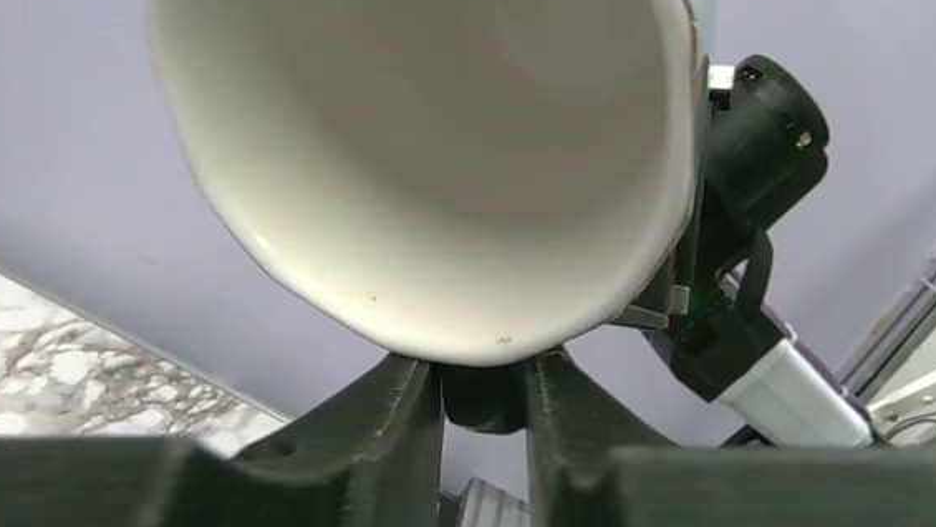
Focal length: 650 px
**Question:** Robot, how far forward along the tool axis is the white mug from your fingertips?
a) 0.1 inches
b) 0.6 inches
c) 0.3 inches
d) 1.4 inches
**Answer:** d

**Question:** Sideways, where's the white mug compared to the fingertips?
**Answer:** Left by 0.4 inches.

